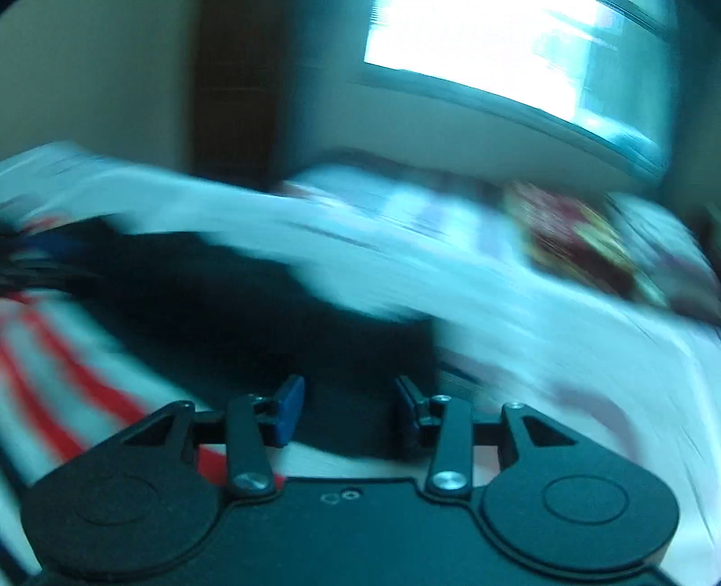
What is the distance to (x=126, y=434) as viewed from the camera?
0.224ft

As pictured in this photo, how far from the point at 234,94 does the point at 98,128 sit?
0.87m

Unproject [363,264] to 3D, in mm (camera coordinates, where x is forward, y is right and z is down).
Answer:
(289, 6, -38)

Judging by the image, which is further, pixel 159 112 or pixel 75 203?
pixel 159 112

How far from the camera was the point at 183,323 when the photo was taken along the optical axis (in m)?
0.20

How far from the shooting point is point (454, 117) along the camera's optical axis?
1448mm

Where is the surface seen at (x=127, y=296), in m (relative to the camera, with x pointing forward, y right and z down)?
(0.205, -0.167, -0.009)

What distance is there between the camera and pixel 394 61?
1.43 metres

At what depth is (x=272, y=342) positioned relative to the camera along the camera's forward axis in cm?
19.5

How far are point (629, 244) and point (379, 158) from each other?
1.28m

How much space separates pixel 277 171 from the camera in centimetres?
183.2

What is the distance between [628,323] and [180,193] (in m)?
0.55

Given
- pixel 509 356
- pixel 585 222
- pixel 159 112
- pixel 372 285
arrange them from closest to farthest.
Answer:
pixel 509 356 < pixel 372 285 < pixel 585 222 < pixel 159 112

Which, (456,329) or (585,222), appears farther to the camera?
(585,222)

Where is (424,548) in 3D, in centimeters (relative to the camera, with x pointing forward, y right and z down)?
(4.5, 1.1, 3.9)

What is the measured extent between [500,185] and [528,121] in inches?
15.27

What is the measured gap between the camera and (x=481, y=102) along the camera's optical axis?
1374 millimetres

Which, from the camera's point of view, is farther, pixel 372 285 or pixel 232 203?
pixel 232 203

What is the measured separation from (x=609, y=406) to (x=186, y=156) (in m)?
2.47

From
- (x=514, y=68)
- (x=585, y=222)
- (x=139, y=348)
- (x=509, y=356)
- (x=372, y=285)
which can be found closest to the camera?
(x=139, y=348)

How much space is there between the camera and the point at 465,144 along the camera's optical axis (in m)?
1.51

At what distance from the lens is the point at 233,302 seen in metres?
0.21

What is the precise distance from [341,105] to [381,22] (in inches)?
20.99
